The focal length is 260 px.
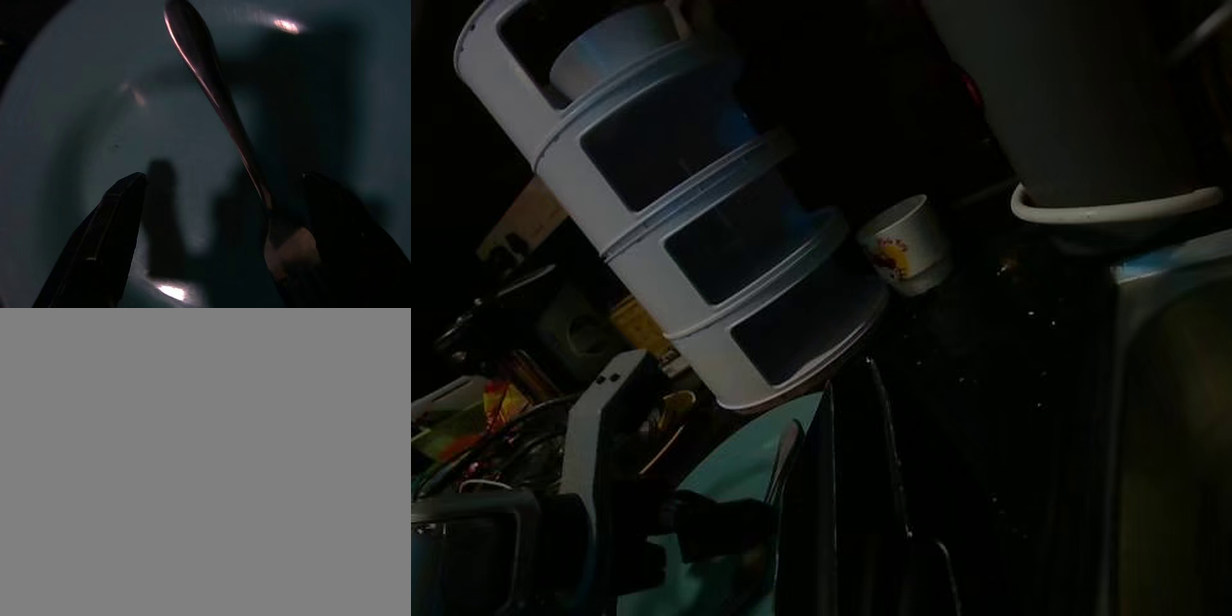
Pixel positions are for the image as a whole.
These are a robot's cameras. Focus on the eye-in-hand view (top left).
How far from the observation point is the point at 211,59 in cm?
10.6

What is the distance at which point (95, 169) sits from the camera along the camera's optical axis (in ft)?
0.425

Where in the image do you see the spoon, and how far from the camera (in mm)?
(221,115), 106 mm

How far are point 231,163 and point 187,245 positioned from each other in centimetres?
4.4

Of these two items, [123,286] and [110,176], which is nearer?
[123,286]

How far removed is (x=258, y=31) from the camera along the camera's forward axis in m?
0.123

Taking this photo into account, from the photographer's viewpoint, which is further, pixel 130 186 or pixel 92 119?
pixel 92 119

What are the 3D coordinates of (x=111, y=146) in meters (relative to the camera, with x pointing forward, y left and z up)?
(0.131, 0.049, 0.002)

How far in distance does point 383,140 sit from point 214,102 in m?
0.074

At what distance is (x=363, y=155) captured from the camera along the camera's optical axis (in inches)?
4.50

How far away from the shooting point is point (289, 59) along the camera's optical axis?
12.5cm

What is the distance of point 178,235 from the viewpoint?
123 millimetres

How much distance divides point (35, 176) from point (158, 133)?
0.198 ft

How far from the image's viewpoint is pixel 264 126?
0.123m

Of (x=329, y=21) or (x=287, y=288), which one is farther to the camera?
(x=329, y=21)

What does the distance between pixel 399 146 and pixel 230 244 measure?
0.083 metres

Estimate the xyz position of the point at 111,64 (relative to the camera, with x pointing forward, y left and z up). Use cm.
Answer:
(12.8, 4.8, 4.3)

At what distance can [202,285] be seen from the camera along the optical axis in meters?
0.116
